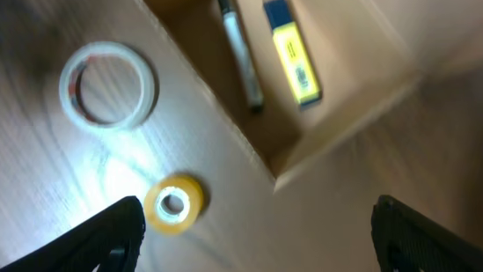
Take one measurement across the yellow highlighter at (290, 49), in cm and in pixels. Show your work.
True size ≈ 2.7 cm
Opposite edges: (279, 54), (303, 45)
Size in pixels = sqrt((303 - 279)^2 + (54 - 45)^2) = 26 px
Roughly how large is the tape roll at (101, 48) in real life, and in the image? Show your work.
True size ≈ 9.6 cm
Opposite edges: (59, 91), (153, 81)
Size in pixels = sqrt((153 - 59)^2 + (91 - 81)^2) = 95 px
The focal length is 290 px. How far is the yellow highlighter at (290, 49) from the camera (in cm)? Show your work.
Depth = focal length * true size / size in pixels = 290 * 2.7 / 26 = 30.1 cm
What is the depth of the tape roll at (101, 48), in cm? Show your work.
Depth = focal length * true size / size in pixels = 290 * 9.6 / 95 = 29.3 cm
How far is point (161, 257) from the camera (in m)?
0.299
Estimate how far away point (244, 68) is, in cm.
29.1
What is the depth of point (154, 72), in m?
0.299
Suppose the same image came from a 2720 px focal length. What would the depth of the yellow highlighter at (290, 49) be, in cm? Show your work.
Depth = focal length * true size / size in pixels = 2720 * 2.7 / 26 = 282.5 cm
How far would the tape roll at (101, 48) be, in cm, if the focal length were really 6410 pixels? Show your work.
Depth = focal length * true size / size in pixels = 6410 * 9.6 / 95 = 647.7 cm
